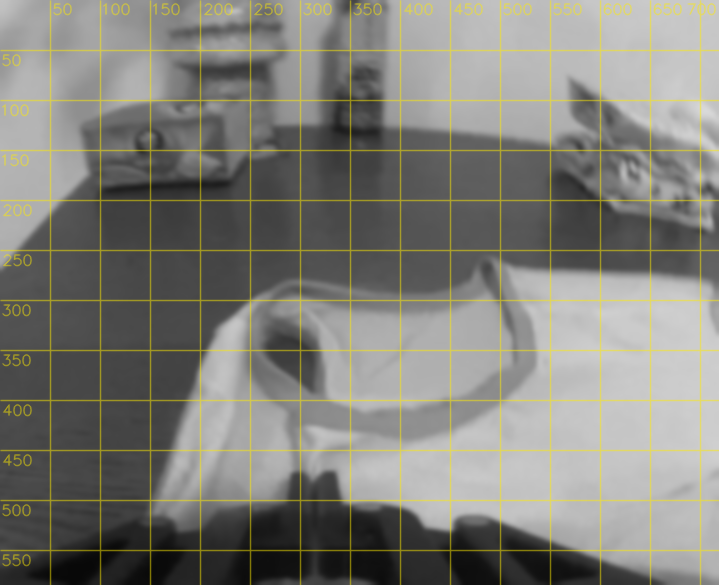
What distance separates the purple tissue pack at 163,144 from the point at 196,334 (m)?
0.224 m
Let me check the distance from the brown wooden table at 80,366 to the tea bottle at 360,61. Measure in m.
0.458 m
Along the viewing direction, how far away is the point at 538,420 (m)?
0.200 m
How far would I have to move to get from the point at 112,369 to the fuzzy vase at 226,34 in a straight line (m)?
0.387 m
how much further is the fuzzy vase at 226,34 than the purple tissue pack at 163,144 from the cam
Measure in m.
0.066 m
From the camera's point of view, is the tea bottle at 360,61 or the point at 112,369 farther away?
the tea bottle at 360,61
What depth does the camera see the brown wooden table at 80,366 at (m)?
0.213 m
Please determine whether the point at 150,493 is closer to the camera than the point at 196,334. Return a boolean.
true
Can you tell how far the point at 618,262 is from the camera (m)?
0.349 m
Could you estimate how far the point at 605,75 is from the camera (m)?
0.609 m
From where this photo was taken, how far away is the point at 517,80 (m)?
0.613 m
